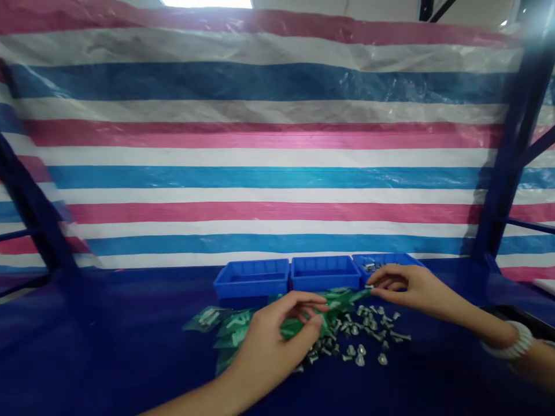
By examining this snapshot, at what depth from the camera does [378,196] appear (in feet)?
1.547

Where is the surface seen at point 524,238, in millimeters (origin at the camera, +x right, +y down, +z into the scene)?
(734, 122, 443)

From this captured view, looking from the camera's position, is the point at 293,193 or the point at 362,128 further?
the point at 293,193

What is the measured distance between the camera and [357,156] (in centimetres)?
44.2

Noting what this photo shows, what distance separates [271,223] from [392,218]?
1.134 ft

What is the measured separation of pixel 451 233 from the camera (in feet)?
1.516

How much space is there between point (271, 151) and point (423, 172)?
1.319 ft

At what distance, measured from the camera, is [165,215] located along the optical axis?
58.7 centimetres

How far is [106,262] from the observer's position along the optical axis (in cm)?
62.7

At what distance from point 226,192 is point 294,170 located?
0.209 meters

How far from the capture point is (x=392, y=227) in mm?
488

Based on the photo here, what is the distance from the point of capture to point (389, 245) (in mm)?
517

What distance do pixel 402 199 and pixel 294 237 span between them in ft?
1.100

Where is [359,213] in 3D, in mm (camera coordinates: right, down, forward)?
(234, 21, 496)

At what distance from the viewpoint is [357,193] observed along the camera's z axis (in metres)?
0.480

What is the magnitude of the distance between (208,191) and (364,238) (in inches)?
19.12

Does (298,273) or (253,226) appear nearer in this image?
(298,273)

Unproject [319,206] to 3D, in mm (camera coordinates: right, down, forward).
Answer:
(121, -7, 515)

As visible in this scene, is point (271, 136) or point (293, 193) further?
point (293, 193)

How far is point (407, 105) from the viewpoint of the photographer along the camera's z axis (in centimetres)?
36.4

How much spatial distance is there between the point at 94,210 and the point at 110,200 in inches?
2.34
